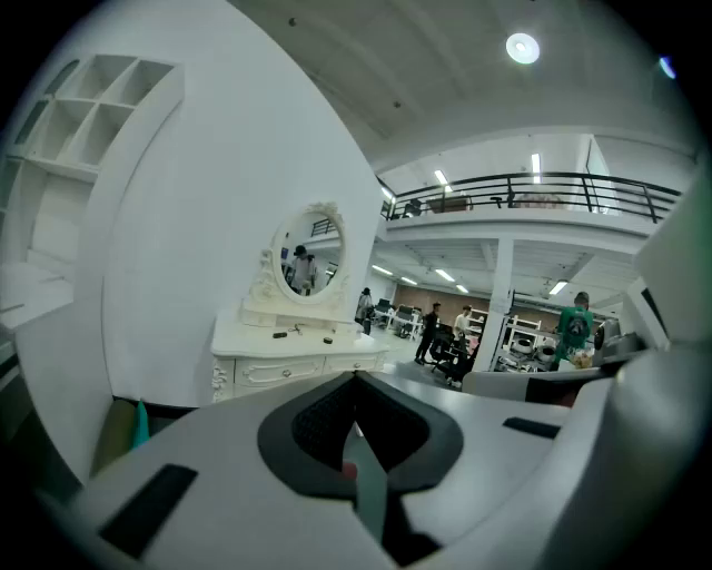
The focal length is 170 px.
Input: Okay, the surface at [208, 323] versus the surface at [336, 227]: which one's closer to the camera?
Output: the surface at [208, 323]
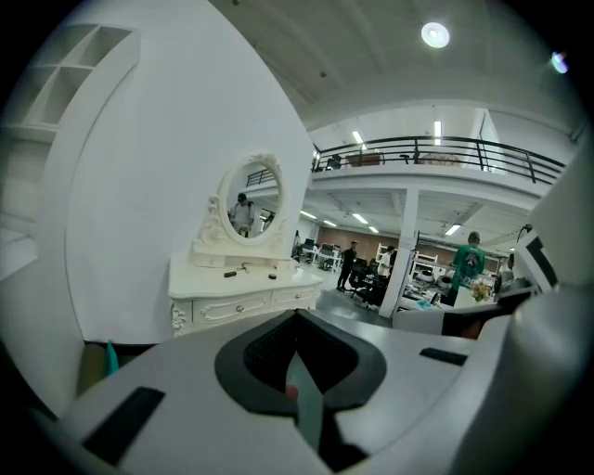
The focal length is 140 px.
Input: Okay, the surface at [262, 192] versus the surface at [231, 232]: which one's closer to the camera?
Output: the surface at [231, 232]
